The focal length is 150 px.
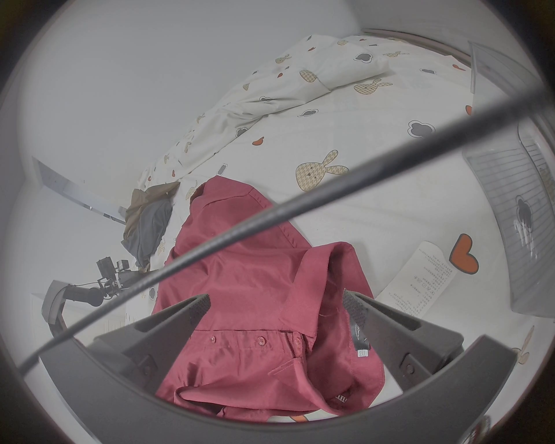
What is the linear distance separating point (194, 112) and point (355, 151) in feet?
3.459

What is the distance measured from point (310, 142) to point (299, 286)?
0.243m

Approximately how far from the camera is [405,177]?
0.147 meters

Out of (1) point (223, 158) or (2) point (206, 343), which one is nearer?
(2) point (206, 343)

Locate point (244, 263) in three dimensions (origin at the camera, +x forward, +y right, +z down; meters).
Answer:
(0.192, -0.042, 0.054)

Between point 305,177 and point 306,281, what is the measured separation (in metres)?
0.158

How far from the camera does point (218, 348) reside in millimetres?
180

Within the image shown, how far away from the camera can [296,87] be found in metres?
0.286

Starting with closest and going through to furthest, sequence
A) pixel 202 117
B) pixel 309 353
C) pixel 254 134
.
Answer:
pixel 309 353 → pixel 254 134 → pixel 202 117

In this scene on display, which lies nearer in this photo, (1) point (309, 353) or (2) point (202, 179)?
(1) point (309, 353)

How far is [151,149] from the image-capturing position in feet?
2.980

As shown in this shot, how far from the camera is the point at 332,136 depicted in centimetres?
23.3

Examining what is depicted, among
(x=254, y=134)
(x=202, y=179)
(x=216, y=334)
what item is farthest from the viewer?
(x=202, y=179)

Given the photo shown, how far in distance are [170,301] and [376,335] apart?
385mm

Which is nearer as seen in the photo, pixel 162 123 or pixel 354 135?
pixel 354 135

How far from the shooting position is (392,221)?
0.142 meters

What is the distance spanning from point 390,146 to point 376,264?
0.550ft

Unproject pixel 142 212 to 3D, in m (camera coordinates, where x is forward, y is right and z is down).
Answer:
(0.488, -0.553, -0.043)

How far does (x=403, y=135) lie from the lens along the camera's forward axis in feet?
0.531

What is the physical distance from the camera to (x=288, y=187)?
0.802 feet

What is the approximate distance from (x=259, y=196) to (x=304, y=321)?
0.181m

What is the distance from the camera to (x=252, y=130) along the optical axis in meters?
0.415

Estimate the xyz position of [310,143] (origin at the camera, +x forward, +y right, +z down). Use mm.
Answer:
(255, 62, -147)
